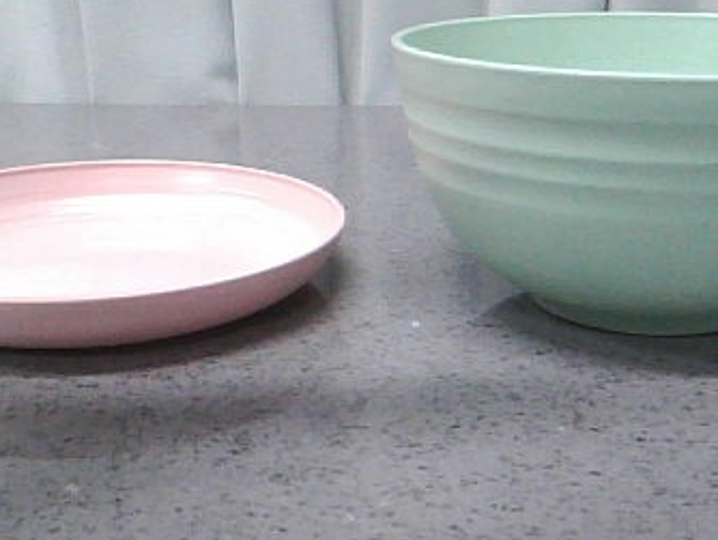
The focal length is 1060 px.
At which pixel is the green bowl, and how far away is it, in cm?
(622, 173), 30.8 cm
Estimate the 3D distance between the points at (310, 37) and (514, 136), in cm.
53.9
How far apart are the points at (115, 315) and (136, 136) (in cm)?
55.1
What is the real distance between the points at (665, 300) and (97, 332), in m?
0.182
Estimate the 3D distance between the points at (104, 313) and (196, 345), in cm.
4.2
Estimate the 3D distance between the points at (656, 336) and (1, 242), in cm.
29.0
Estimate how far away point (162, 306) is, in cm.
34.0
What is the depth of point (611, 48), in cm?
47.1
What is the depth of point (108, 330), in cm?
34.0
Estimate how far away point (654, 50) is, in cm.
46.9
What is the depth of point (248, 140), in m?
0.845
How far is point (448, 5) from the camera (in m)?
0.817
